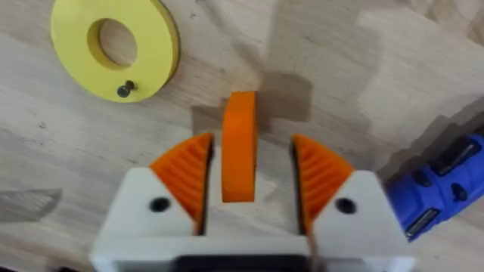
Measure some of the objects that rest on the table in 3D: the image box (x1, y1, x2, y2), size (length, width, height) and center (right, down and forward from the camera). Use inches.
orange rectangular block: [222, 91, 257, 202]; [1.7, 0.8, 3.6]; [0.0, 0.0, 7.7] in

